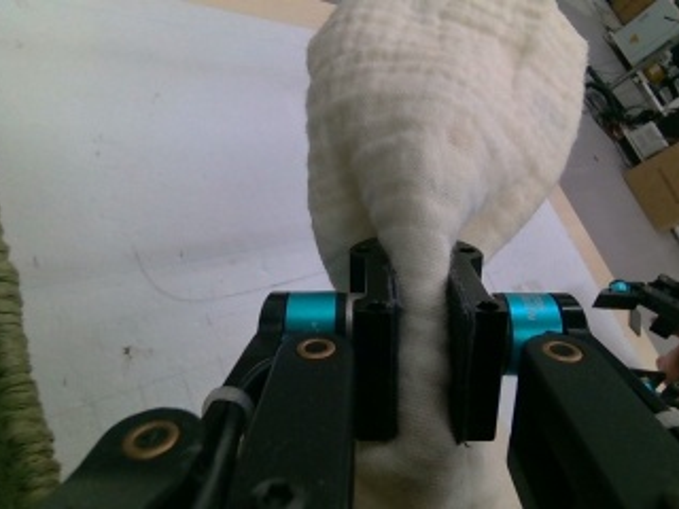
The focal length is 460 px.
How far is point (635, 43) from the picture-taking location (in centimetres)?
351.7

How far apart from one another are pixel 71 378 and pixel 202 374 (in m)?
0.056

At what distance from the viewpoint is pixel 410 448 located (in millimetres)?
87

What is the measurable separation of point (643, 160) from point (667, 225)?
17.30 inches

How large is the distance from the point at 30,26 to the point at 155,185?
114 millimetres

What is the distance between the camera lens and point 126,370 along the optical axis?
21.4 cm

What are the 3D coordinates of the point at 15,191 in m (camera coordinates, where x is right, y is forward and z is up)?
(-0.151, 0.224, 0.029)

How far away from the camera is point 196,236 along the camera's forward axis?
264 mm

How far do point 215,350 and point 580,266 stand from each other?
0.441m

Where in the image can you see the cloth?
(442, 128)

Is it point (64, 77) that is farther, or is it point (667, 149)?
point (667, 149)

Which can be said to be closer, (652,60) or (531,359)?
(531,359)

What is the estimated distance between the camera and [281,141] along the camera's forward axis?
336 mm

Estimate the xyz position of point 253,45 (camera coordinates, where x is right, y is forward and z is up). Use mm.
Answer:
(-67, 368, 166)

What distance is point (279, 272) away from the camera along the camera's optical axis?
284 millimetres

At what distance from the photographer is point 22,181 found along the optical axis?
0.227 meters

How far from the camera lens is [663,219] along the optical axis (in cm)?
268.8

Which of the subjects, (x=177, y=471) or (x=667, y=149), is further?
(x=667, y=149)
